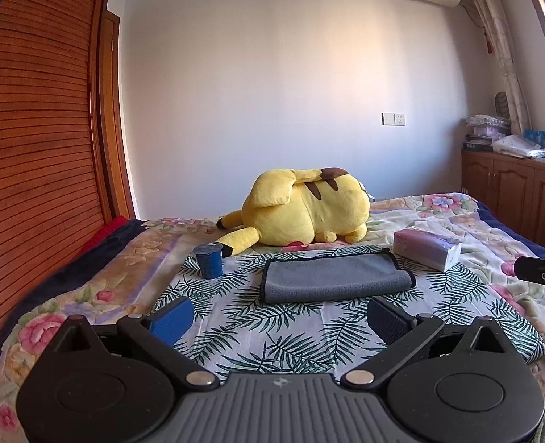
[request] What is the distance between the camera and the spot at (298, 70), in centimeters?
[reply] 155.7 cm
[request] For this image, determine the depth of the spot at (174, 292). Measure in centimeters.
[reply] 52.0 cm
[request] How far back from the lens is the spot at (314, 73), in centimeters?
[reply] 155.9 cm
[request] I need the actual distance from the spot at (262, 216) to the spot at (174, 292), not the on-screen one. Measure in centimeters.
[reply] 32.7 cm
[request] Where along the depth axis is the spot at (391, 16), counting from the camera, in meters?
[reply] 1.373 m
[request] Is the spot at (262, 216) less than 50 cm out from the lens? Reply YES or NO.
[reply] NO
